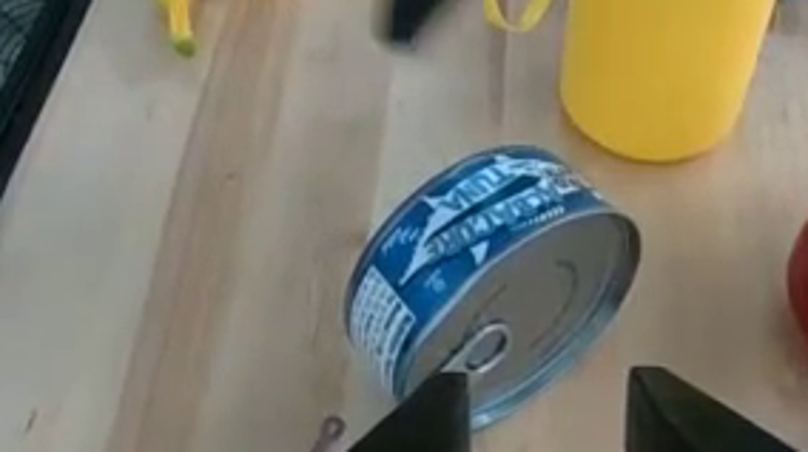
Query: the can at (493, 274) how wide
Result: The width of the can at (493, 274) is 7.6 cm.
